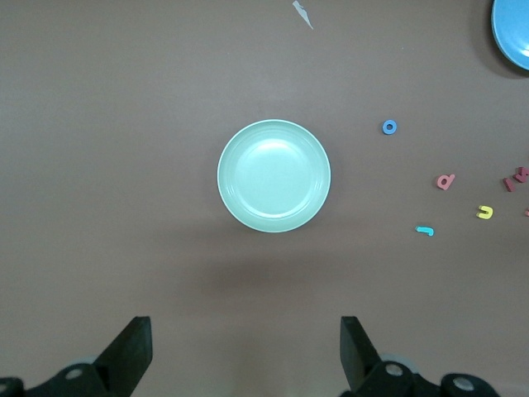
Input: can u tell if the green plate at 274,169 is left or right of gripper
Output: right
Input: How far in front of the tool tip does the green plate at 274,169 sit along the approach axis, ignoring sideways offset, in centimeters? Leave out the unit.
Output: 42.3
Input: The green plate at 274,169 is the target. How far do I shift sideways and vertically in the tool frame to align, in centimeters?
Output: right: 2.3, up: 8.5
